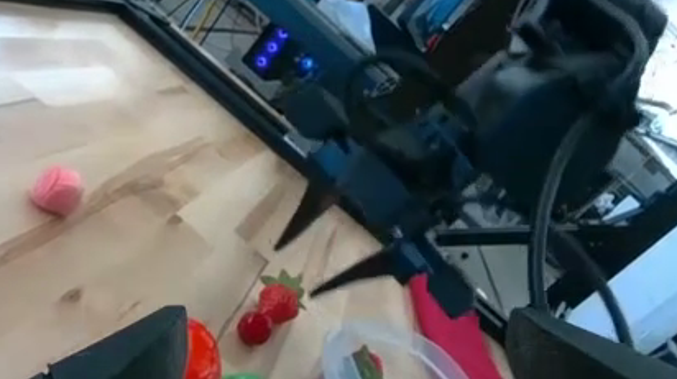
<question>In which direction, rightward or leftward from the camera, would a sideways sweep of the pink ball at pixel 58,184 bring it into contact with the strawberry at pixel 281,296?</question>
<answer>rightward</answer>
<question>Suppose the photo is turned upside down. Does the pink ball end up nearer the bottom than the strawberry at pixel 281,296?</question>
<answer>yes</answer>
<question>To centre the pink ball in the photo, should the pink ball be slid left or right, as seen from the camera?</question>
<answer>right</answer>
